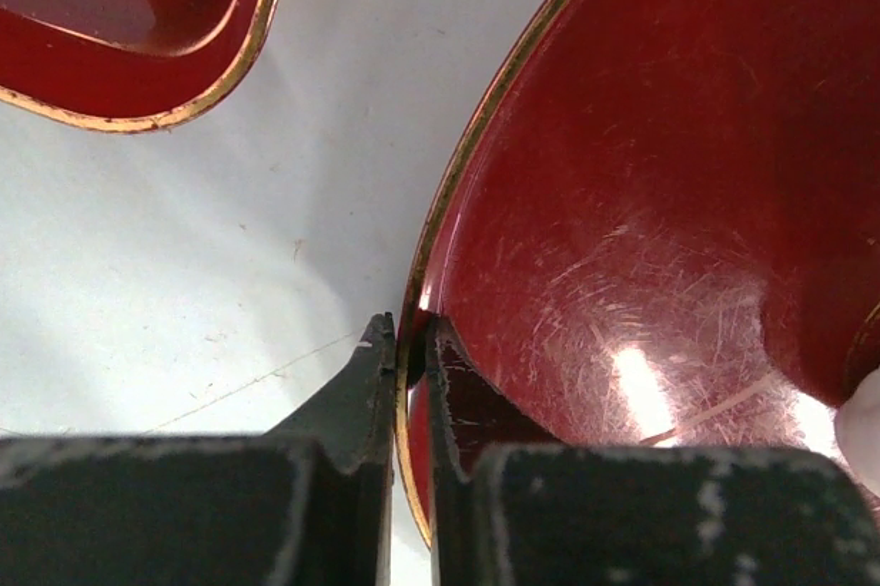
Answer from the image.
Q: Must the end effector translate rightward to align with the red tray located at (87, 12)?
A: No
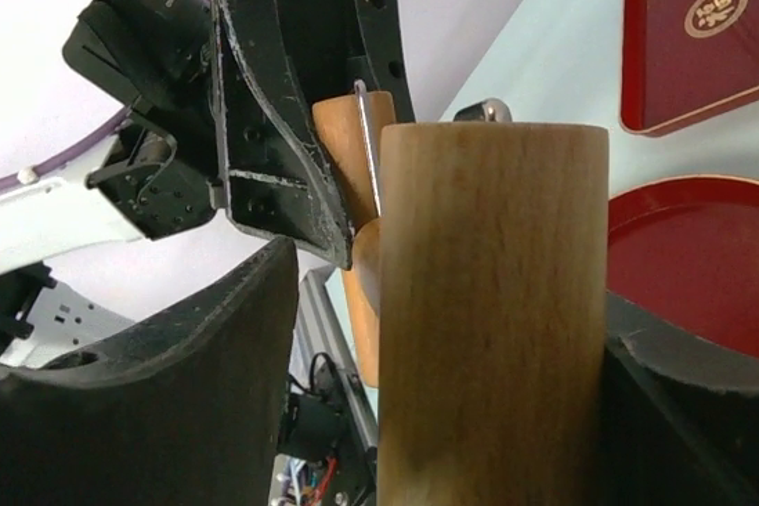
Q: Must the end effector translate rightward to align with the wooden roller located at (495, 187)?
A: Yes
